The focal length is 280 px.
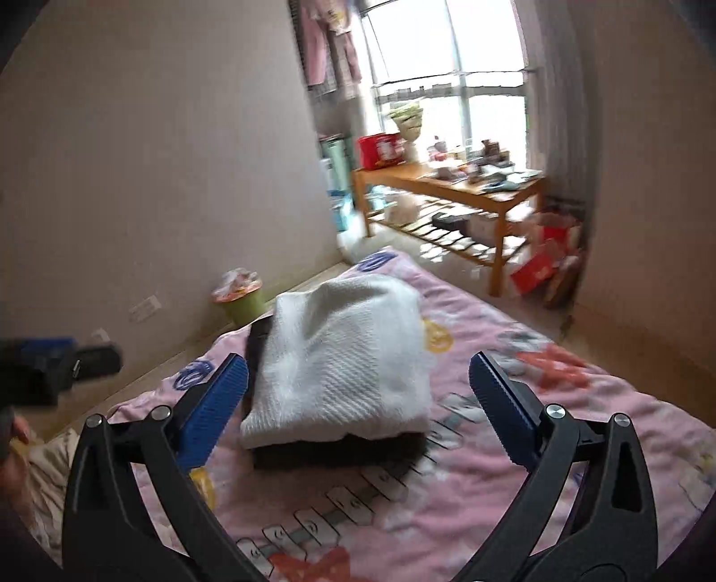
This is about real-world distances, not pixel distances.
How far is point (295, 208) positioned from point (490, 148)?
3.752 feet

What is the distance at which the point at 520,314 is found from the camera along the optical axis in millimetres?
1119

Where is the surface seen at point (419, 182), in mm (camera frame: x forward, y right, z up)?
(1341, 314, 531)

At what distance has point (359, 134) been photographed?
6.833ft

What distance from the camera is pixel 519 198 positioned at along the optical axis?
3.420 ft

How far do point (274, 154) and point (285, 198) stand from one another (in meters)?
0.26

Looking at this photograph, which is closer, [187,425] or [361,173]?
[187,425]

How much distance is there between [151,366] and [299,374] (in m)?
1.41

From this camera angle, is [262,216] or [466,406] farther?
[262,216]

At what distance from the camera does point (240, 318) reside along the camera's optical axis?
128.7 centimetres

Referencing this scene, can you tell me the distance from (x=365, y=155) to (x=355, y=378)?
63.09 inches

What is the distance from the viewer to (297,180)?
4.739 feet

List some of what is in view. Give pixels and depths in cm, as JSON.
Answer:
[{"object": "white garment", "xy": [344, 358], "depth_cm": 40.2}]

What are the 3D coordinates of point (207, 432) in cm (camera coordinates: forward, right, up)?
(8.0, -5.3, -5.1)

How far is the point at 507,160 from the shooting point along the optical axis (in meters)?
1.26

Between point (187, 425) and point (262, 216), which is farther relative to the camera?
point (262, 216)

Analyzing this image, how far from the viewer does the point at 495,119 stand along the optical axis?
1.35m

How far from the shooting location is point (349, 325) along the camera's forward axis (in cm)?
45.4
